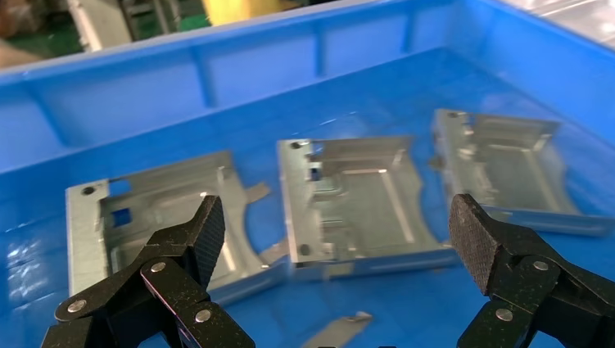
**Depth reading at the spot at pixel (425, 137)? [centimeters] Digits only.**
35.0

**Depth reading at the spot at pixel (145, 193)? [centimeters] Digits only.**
28.7

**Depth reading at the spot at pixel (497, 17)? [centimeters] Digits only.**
40.0

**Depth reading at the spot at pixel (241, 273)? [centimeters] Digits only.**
24.0

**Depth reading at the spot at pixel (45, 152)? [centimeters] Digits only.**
32.5

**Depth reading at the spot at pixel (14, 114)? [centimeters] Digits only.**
29.7

